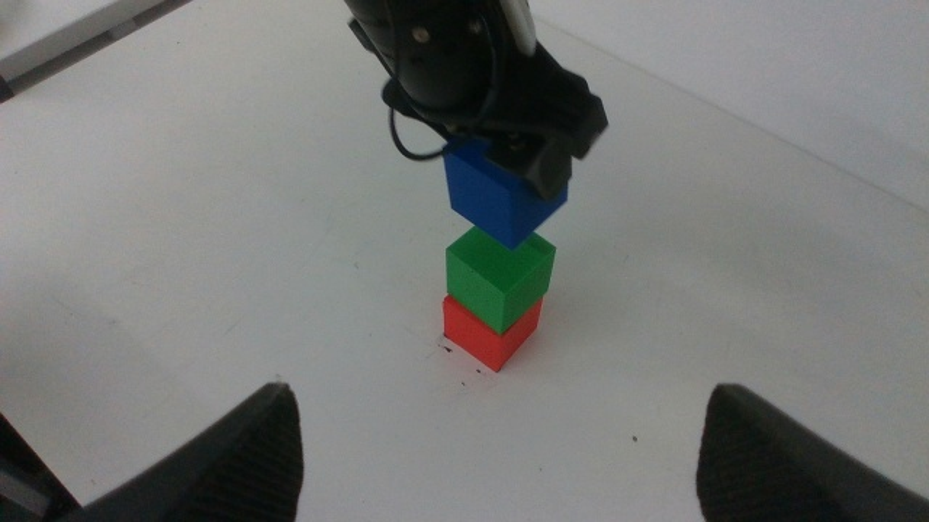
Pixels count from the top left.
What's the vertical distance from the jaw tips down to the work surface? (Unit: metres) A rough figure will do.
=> 0.31 metres
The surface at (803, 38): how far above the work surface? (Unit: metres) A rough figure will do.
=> 0.11 metres
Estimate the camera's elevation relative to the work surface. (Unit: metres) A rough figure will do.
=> 0.42 metres
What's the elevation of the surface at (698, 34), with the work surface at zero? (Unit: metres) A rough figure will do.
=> 0.08 metres
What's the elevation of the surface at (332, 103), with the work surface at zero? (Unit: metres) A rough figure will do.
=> 0.00 metres
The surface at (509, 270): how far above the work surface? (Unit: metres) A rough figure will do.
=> 0.11 metres
